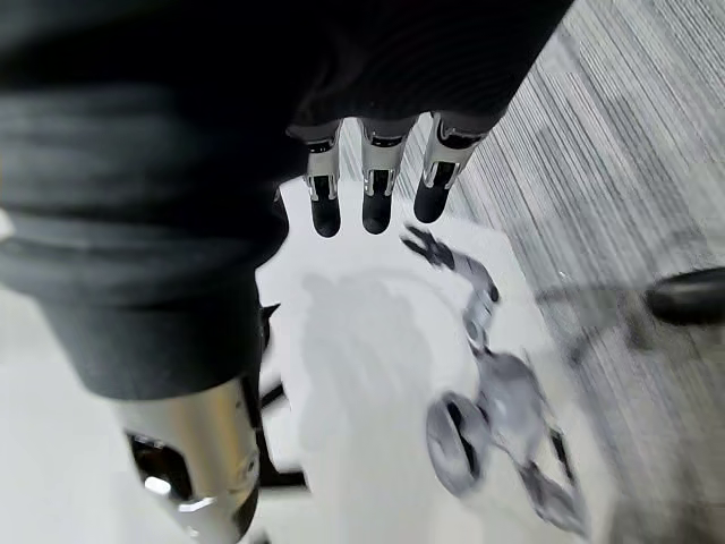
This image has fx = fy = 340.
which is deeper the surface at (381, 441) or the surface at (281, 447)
surface at (381, 441)

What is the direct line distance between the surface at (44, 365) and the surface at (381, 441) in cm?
18.8

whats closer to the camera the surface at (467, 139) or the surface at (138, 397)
surface at (138, 397)

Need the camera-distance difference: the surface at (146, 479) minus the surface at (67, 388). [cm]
-6.4

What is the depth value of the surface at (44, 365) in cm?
13.4

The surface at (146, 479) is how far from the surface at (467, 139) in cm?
12.6

